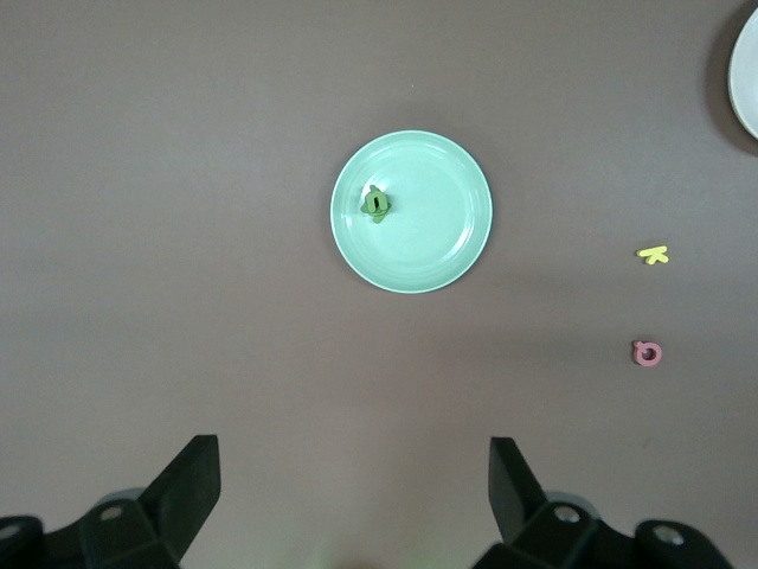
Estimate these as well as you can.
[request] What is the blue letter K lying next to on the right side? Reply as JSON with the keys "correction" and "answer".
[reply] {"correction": "The letter K is yellow, not blue.", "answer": "It lies on the bare surface, near a small pink piece."}
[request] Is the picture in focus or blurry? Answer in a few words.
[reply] Mostly sharp and in focus
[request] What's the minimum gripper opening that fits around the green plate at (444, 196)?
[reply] 20.2 centimetres
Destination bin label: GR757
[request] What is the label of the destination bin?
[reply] The destination bin's label is GR757.
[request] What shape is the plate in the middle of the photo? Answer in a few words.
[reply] Round
